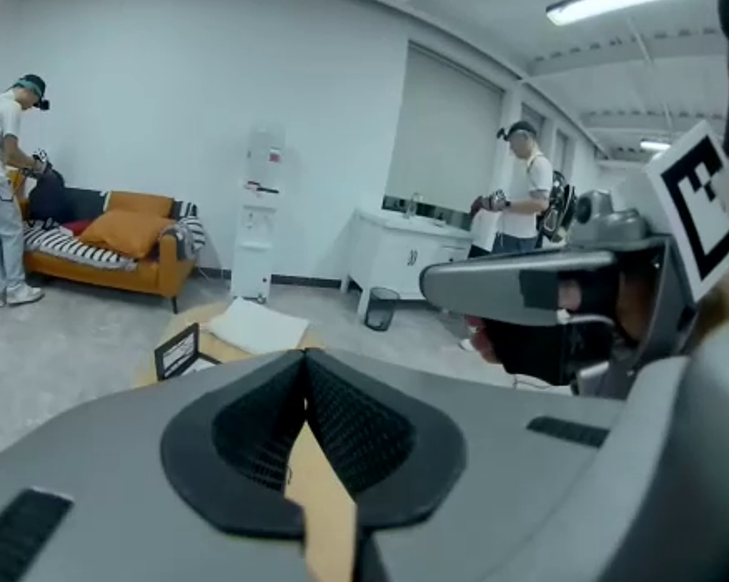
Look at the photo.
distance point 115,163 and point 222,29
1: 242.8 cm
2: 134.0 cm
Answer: 2
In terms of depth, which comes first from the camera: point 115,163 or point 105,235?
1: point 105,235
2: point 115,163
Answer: 1
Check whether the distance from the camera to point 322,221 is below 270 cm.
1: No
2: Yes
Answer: 2
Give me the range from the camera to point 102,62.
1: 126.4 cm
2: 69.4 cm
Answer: 2
